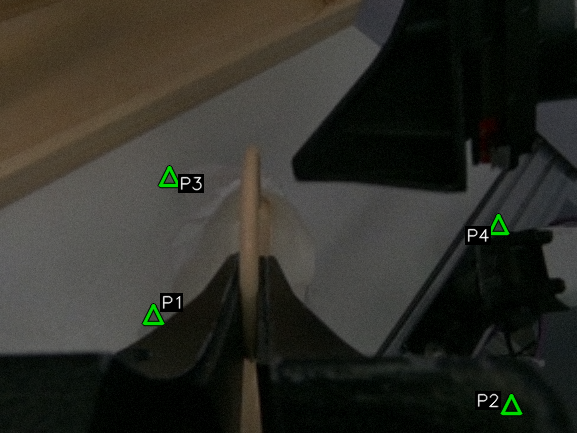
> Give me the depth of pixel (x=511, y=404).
3.2 cm.
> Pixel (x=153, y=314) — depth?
46.5 cm or so.
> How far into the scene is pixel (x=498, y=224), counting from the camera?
It's about 63.0 cm away.
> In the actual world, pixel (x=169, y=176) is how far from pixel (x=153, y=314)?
Estimated: 15.9 cm.
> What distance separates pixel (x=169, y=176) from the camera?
Pixel (x=169, y=176) sits about 53.0 cm away.
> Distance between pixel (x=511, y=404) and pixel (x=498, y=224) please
approx 65.5 cm
